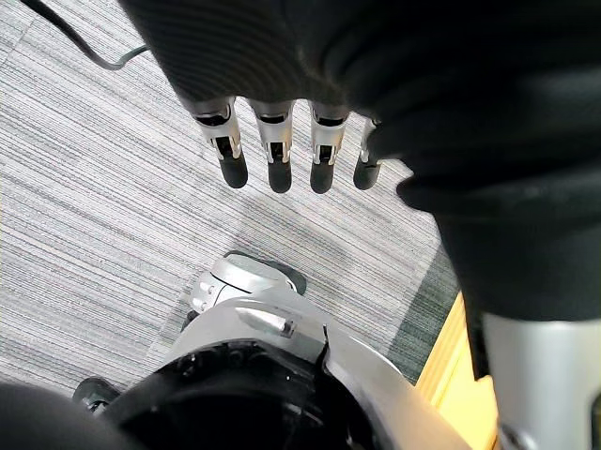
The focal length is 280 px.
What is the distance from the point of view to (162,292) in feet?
1.719

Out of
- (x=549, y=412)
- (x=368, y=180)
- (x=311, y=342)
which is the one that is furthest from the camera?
(x=368, y=180)

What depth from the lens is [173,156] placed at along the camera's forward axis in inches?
20.92

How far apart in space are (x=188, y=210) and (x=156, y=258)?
0.344ft

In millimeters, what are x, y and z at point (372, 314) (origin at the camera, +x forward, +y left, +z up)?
(624, -139, -178)

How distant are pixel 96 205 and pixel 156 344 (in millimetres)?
272

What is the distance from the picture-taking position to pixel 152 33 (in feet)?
0.259

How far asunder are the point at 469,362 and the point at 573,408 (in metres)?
0.498

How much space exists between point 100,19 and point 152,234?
399 millimetres

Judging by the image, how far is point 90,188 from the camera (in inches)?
19.63

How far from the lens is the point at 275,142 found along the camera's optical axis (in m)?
0.179

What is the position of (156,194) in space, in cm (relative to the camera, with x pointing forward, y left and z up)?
(52.3, 28.3, 7.3)

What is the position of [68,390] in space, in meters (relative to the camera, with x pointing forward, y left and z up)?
(0.488, 0.420, -0.272)

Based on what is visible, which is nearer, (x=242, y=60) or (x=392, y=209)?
(x=242, y=60)

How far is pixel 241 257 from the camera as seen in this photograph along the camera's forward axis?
547 millimetres

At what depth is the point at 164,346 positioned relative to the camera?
524 mm

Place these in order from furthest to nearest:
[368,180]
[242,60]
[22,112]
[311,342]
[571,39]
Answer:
[22,112] → [368,180] → [311,342] → [242,60] → [571,39]

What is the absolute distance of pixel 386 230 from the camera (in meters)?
0.637

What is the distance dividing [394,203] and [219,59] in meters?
0.600

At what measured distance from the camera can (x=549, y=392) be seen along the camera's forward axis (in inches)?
2.43

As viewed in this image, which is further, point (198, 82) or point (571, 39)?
point (198, 82)

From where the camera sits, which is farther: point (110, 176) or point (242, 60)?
point (110, 176)

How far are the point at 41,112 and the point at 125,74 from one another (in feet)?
0.502
